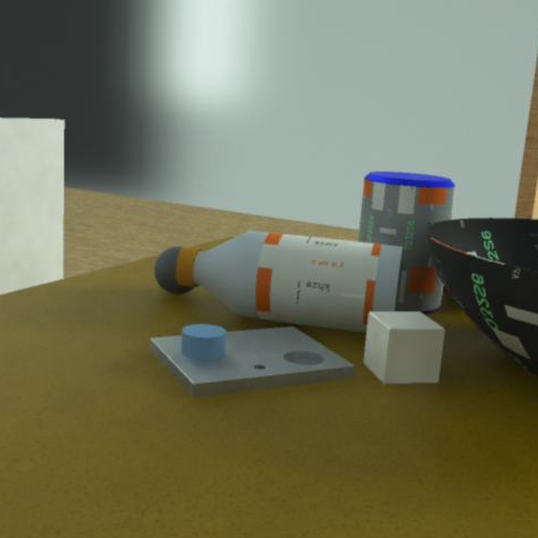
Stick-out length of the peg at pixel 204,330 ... 0.5 inches
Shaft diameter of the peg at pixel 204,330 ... 1.1 inches
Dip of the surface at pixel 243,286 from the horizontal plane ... 87°
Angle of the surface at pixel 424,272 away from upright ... 0°
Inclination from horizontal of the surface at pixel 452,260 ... 77°
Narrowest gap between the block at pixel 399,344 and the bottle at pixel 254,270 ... 1.2 inches
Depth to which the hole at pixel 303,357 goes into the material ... 0.2 inches
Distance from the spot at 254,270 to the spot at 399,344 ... 5.2 inches
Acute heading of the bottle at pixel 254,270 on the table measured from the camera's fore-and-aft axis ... 78°
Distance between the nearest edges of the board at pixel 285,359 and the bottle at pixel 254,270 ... 0.5 inches
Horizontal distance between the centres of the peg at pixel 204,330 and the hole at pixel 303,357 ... 2.4 inches
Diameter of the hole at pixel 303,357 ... 1.0 inches
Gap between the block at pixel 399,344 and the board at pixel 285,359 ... 0.6 inches
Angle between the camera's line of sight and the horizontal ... 13°
